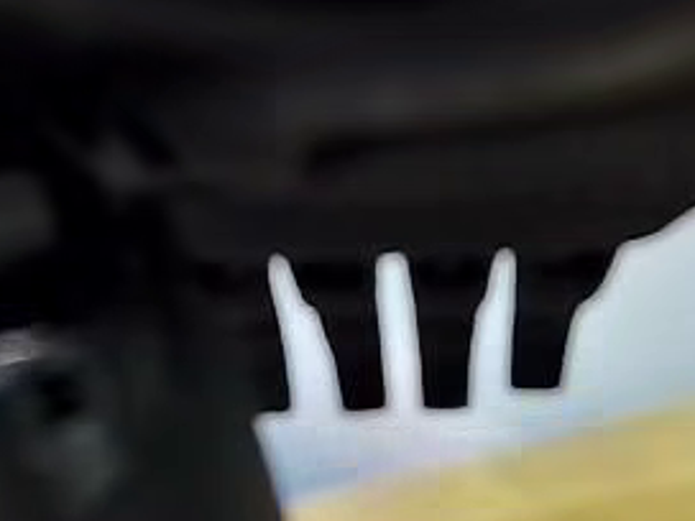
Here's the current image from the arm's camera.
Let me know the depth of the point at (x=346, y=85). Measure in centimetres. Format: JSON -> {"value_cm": 5.3}
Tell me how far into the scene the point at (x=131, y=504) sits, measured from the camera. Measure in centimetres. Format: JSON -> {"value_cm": 6.1}
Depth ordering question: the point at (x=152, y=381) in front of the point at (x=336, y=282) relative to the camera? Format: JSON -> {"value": true}
